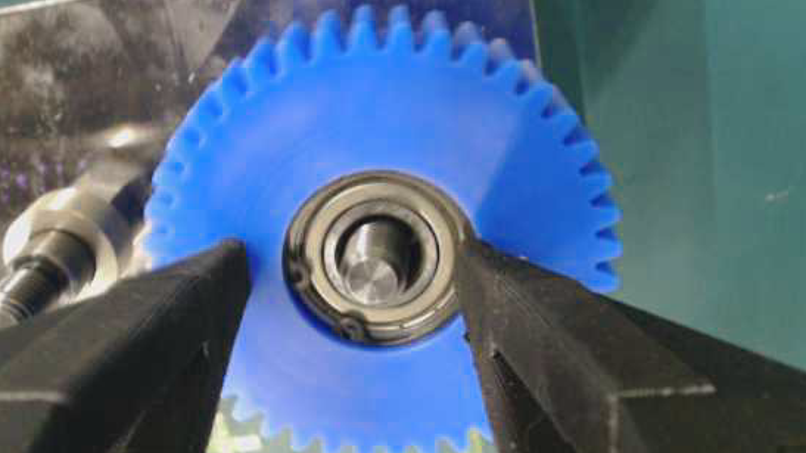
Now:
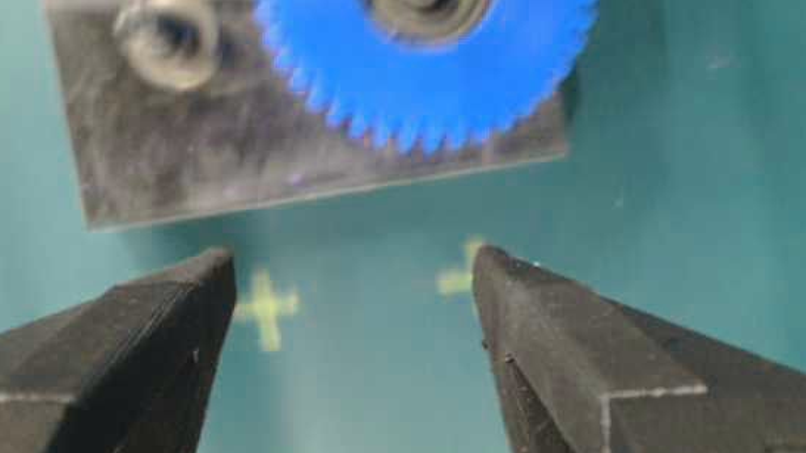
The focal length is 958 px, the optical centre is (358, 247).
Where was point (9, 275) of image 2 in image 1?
out of view
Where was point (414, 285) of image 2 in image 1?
hidden
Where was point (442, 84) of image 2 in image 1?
[408, 387]
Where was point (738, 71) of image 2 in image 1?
[798, 189]
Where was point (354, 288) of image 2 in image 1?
hidden
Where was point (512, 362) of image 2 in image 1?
on the gripper
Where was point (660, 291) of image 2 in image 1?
hidden
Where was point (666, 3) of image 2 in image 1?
[712, 107]
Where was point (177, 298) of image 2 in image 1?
on the gripper
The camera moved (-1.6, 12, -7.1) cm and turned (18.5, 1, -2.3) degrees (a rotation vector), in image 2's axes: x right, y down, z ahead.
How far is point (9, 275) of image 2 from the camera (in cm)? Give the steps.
In image 1: out of view, so can't triangulate
Depth ≈ 31.9 cm
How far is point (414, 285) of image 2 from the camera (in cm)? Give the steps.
In image 1: hidden, so can't triangulate
Depth ≈ 31.1 cm
